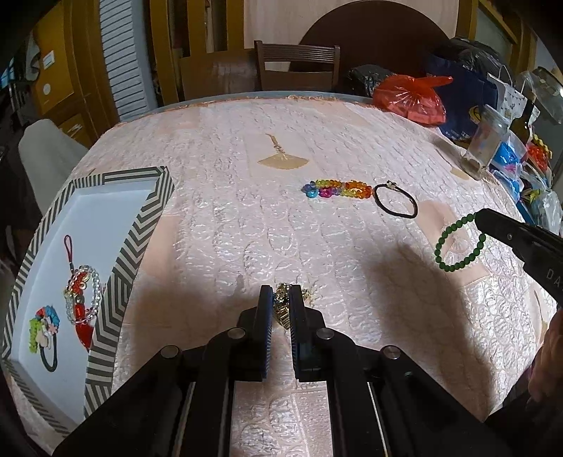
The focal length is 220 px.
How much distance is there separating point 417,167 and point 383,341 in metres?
0.316

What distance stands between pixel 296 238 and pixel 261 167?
13.1cm

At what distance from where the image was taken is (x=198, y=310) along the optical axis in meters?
0.169

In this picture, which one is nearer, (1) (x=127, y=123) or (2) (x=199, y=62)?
(1) (x=127, y=123)

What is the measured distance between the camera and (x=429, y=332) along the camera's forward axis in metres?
0.157

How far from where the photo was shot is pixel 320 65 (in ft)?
2.581

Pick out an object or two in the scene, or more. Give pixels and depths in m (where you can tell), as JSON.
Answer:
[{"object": "striped tray", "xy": [116, 267], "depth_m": 0.147}, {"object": "green bead bracelet", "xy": [457, 243]}, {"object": "worktop", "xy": [246, 218], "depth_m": 0.233}]

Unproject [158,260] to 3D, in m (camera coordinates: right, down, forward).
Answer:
(-0.126, 0.025, 0.195)

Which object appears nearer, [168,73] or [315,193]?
[315,193]

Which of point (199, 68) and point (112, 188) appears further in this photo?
point (199, 68)

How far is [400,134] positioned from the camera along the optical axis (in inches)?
16.09

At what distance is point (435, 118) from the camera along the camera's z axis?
0.441 meters

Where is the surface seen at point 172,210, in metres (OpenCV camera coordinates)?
(-0.133, -0.031, 0.237)

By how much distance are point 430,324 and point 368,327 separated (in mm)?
70

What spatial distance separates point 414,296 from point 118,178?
397 millimetres

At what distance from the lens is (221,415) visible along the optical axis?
0.040m

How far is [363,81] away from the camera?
2.115 feet

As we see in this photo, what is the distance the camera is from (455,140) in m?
0.457
